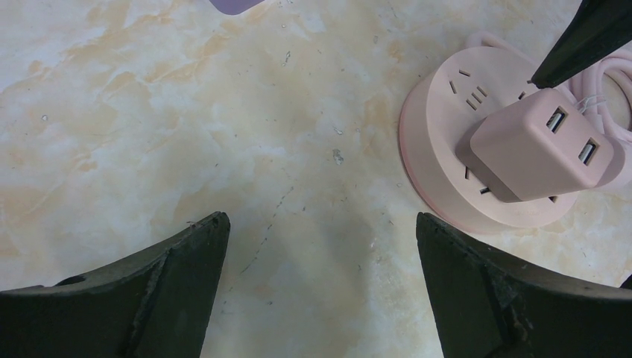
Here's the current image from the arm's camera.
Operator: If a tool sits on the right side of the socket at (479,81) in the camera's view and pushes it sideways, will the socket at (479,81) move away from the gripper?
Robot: no
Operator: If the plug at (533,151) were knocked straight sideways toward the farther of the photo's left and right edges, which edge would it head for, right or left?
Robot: left
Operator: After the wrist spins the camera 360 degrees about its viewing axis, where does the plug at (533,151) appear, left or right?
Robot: right
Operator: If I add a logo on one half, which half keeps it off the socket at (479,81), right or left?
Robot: left
